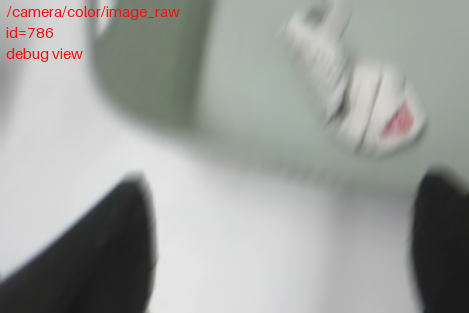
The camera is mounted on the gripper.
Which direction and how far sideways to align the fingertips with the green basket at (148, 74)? left: 5.5 centimeters
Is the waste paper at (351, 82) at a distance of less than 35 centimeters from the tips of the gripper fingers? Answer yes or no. yes
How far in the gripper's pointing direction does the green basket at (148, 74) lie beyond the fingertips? 12.7 centimeters
